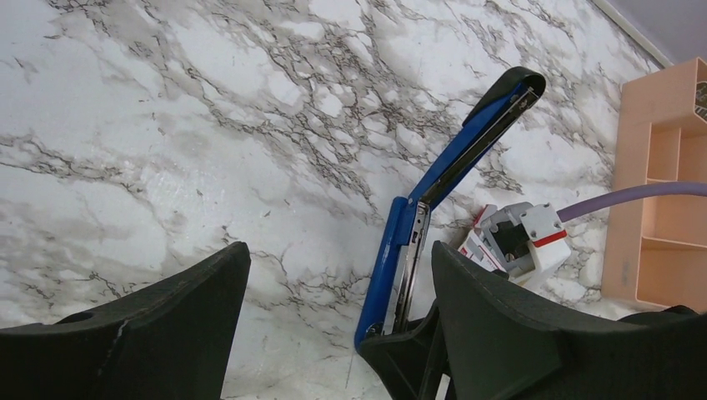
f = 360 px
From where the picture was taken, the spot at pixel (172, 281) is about 3.9 in away.
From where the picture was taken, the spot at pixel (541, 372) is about 2.5 in away.
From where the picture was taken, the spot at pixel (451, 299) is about 4.7 in away.
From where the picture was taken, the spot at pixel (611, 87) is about 20.9 in away.
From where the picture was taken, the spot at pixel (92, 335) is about 2.4 in away.
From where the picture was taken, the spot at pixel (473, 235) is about 14.7 in away.
